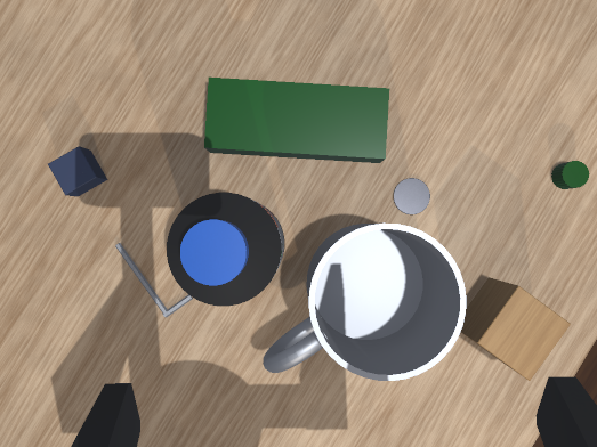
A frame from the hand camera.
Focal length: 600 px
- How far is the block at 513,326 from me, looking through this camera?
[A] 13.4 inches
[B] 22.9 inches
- A
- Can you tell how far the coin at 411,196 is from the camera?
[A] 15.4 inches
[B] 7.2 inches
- A
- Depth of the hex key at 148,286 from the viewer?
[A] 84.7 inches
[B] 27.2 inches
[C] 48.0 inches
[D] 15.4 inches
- D
